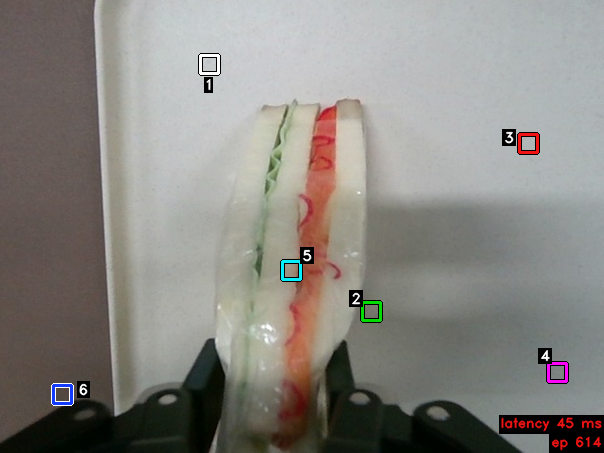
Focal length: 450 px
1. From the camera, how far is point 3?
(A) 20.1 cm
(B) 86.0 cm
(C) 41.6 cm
(A) 20.1 cm
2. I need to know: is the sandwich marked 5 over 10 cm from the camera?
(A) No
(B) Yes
(B) Yes
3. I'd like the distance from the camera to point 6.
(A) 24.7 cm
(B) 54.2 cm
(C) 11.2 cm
(A) 24.7 cm
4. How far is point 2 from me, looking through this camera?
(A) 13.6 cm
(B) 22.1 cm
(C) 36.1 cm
(B) 22.1 cm
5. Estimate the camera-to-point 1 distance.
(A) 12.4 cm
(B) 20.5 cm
(B) 20.5 cm
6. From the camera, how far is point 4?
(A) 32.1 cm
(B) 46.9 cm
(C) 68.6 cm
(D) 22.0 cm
(D) 22.0 cm
